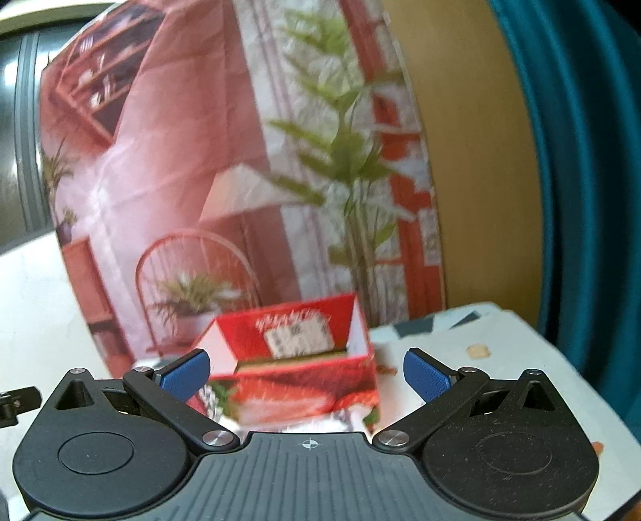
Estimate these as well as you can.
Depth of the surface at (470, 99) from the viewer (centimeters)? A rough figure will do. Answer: Roughly 57 cm from the viewpoint.
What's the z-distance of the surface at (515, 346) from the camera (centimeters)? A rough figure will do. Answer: It's about 45 cm away.
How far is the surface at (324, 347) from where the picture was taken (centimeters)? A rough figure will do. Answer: About 59 cm.
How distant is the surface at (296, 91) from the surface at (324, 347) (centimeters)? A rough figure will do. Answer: approx 60 cm
